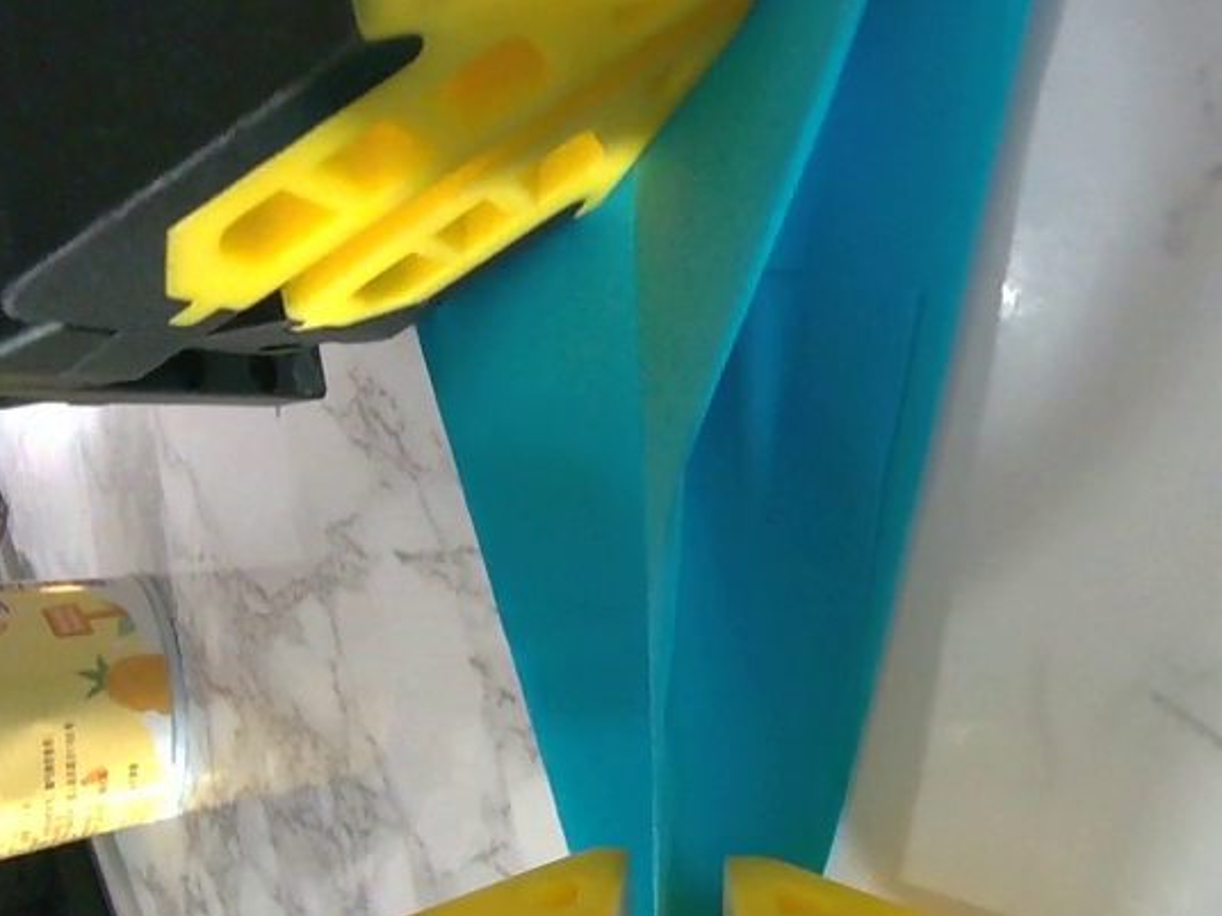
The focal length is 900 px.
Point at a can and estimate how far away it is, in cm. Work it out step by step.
Pixel: (64, 671)
Opposite edges: (58, 584), (68, 839)
Span in pixels = √((68 − 58)² + (839 − 584)²) = 255 px
True span ≈ 6.8 cm
Distance = focal length × true span ÷ span in pixels = 900 × 6.8 ÷ 255 = 24.0 cm
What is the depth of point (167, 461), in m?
0.243
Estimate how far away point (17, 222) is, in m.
0.065
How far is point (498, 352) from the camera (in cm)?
12.0
